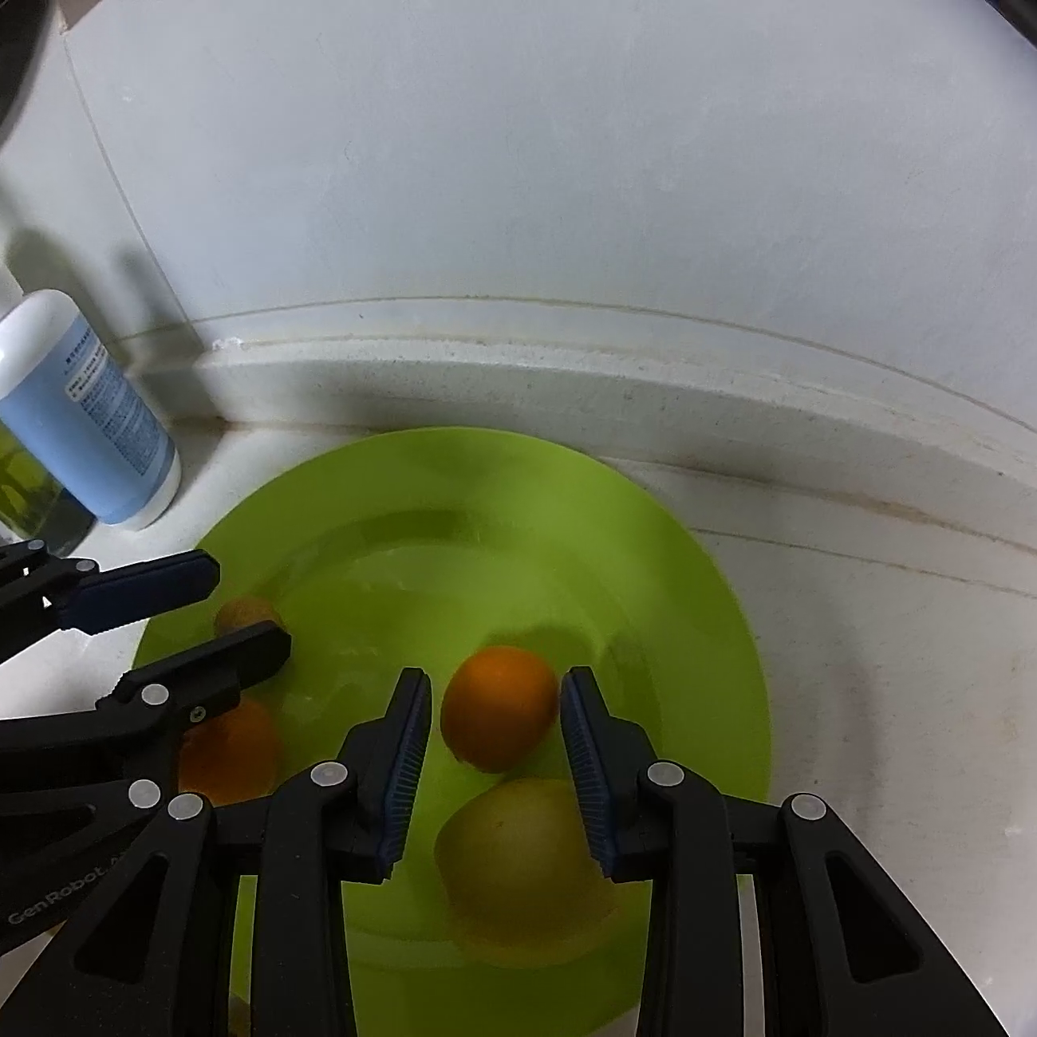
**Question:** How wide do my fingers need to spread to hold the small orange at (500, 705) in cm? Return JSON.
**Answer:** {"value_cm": 2.7}

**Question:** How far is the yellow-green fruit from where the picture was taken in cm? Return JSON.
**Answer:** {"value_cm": 8.6}

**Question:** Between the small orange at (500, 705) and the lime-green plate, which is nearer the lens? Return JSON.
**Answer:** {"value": "small orange"}

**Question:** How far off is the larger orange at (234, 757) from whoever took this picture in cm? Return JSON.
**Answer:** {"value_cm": 11.9}

